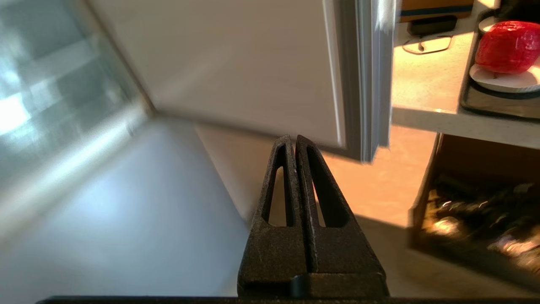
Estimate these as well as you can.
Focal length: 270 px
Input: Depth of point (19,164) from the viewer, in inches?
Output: about 23.1 inches
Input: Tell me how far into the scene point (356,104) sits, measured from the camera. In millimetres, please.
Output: about 374 millimetres
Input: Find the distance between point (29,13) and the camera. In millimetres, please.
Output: about 547 millimetres
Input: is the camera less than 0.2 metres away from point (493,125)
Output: no
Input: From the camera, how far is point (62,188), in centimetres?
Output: about 59.7 centimetres
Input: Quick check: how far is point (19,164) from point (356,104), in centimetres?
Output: about 69.4 centimetres
